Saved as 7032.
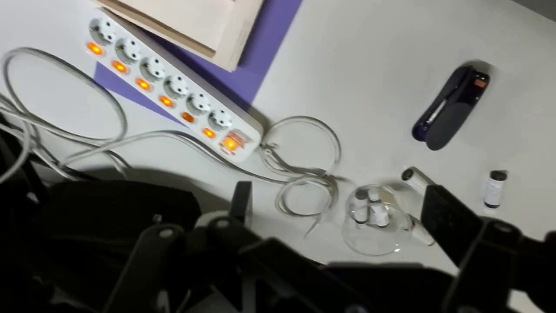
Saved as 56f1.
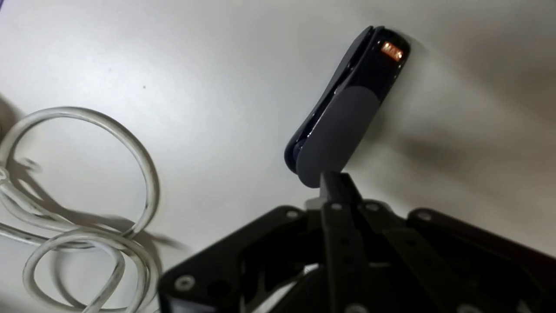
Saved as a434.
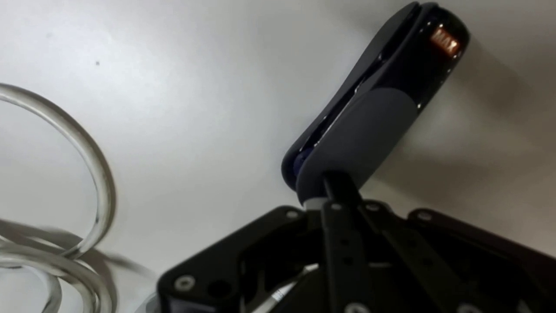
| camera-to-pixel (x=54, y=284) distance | 21 cm |
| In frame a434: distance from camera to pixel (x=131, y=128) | 21 cm |
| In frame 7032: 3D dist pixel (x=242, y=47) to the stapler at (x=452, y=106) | 32 cm |
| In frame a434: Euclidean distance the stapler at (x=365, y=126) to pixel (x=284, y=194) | 9 cm |
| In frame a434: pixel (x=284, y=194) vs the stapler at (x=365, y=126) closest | the stapler at (x=365, y=126) |
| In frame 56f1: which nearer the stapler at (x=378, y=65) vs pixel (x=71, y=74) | the stapler at (x=378, y=65) |
